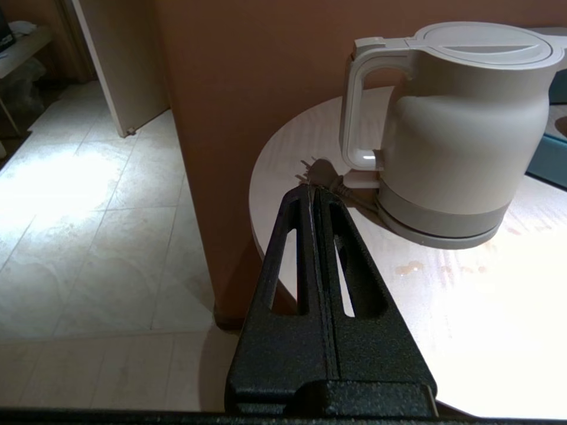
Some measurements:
Drawing a vertical line through the kettle handle, how many of the white kettle and the kettle handle lie strictly to its right in the picture: one or none?
A: none B: one
B
If I drag the white kettle straight toward the kettle handle, which way does it move in the image, left or right?
A: left B: right
A
